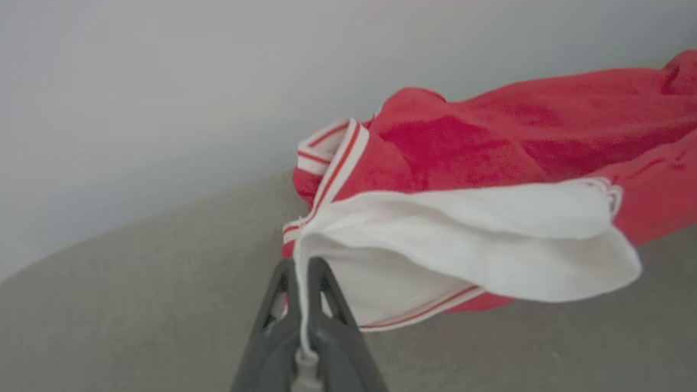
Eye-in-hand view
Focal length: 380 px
What depth would a depth sensor at the camera report for point (652,39), in inches? No need to be exact. Tell me briefly.

Looks like 20 in.

From the camera, how far is point (559,342), in inches? No need to be exact. Tell me briefly.

10 in, roughly.

How far does point (157,343) lie from the point of view of this shot, in inches? No need to be exact. Tell me briefly.

Depth: 10 in.

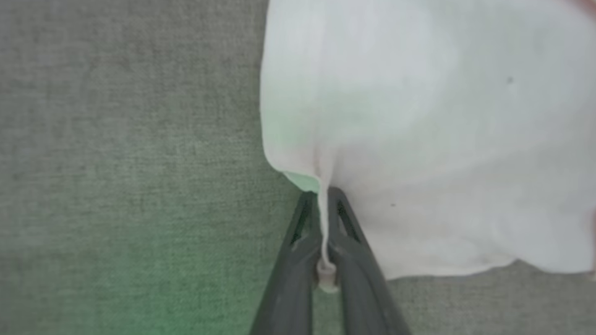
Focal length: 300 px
What depth would a depth sensor at the camera report for the white sleeve at (426,91), in inches? No need to be exact. Tell me briefly.

Looks like 4 in.

From the camera, how far is point (86,141), in inches? No need to be exact. Tell me briefly.

4 in, roughly.

How far does point (366,131) lie from the point of view of this shot, in inches? No need to be exact. Tell me briefly.

Depth: 4 in.

